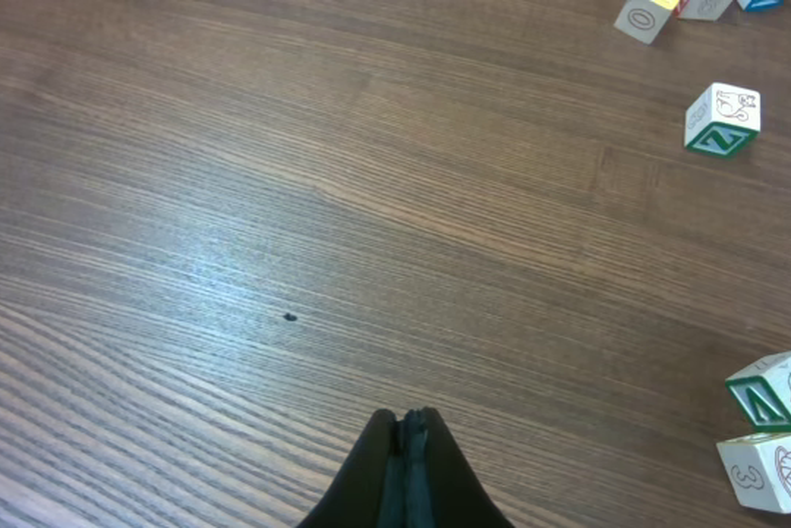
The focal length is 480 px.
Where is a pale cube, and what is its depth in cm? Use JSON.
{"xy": [722, 116], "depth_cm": 28.4}
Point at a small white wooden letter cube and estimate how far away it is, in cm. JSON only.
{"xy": [775, 467], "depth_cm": 21.5}
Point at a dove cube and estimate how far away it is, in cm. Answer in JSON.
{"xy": [787, 395], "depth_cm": 22.6}
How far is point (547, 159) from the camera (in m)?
0.304
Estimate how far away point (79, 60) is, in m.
0.318
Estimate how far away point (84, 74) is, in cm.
31.5
